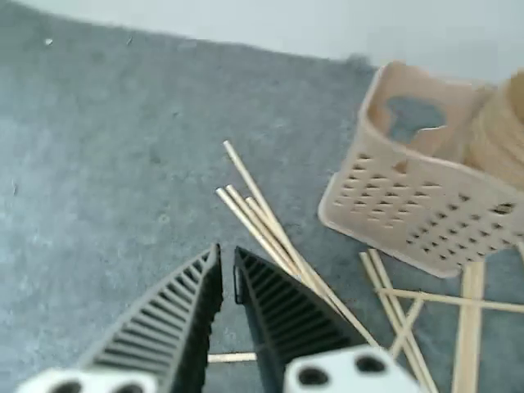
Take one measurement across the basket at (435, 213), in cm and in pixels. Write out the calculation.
Physical size ≈ 17.0 cm
Edge pixels: (404, 261), (478, 87)
Size in the image = √((478 − 404)² + (261 − 87)²) = 189 px
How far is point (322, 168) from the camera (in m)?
0.414
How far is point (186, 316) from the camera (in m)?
0.094
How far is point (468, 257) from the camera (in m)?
0.317
